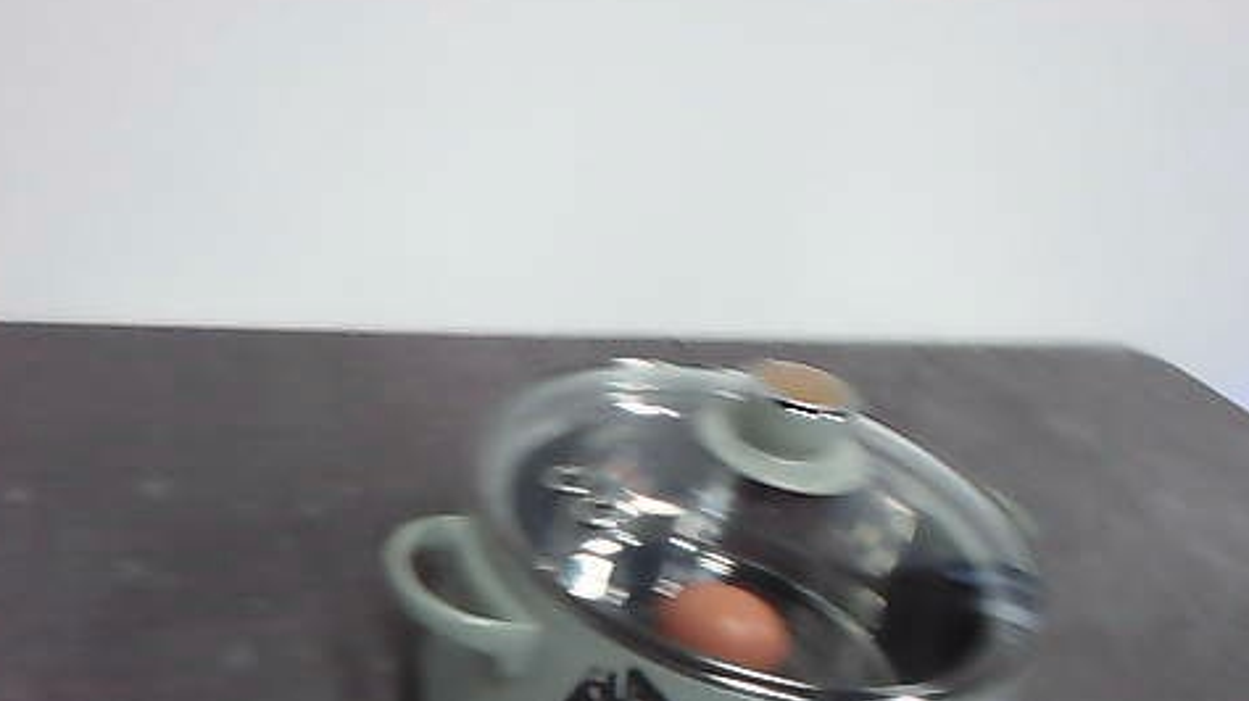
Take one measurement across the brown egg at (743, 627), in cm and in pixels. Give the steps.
True span: about 5.9 cm
Edges: (660, 604), (789, 640)
Apparent span = sqrt((789 - 660)^2 + (640 - 604)^2) = 134 px
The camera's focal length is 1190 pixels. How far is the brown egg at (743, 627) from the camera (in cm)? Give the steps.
Distance from the camera = focal length * true span / apparent span = 1190 * 5.9 / 134 = 52.4 cm
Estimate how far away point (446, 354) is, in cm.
86.9
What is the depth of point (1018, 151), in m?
1.025
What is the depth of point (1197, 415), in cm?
107.9
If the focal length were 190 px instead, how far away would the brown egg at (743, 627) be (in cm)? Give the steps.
Distance from the camera = focal length * true span / apparent span = 190 * 5.9 / 134 = 8.4 cm
